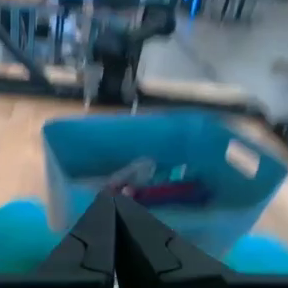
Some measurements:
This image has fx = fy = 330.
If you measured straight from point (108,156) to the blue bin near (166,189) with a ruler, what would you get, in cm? ~9.7 cm
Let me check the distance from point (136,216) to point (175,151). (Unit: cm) ~43.6 cm
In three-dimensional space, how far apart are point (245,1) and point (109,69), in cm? ~521.9 cm
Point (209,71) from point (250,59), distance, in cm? ~111.5 cm
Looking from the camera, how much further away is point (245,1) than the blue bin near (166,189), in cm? ~480.3 cm
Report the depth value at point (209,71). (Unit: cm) ~362.0 cm
